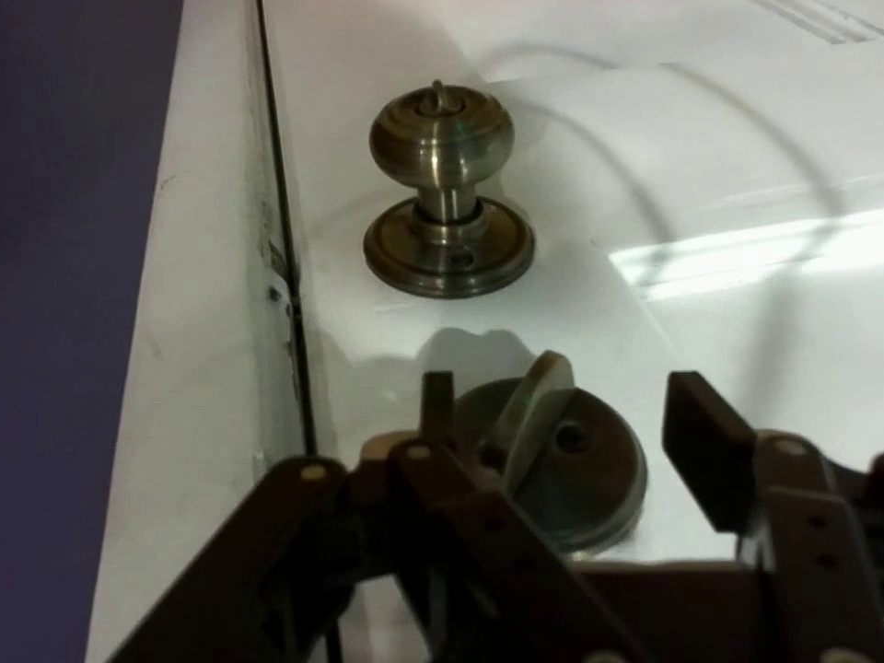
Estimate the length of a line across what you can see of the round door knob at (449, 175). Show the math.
Physical size ≈ 7.5 cm
Endpoints: (449, 86), (449, 297)
Apparent size = 297 - 86 = 211 px
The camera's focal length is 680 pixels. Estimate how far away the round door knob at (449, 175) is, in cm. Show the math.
Depth = focal length · physical size / apparent size = 680 · 7.5 / 211 = 24.2 cm
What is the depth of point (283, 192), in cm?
32.3
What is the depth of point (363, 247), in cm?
27.1
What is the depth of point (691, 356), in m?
0.255
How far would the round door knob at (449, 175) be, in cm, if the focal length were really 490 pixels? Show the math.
Depth = focal length · physical size / apparent size = 490 · 7.5 / 211 = 17.4 cm
